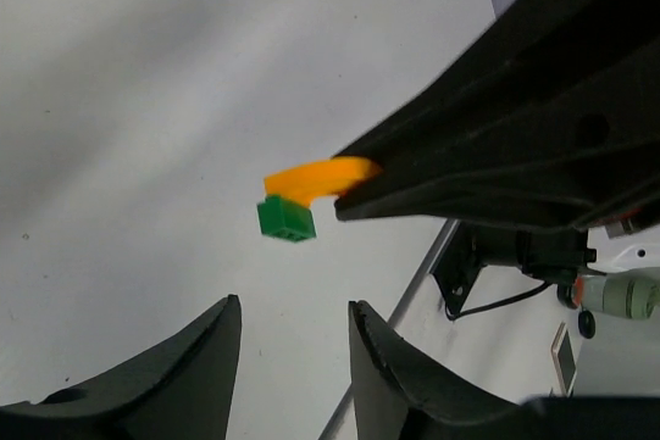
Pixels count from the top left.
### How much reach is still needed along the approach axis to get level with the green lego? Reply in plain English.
The axial distance from the jaws to the green lego is 1.2 cm.

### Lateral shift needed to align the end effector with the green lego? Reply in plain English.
Taken left-right from the claw, the green lego is located 0.2 cm to the left.

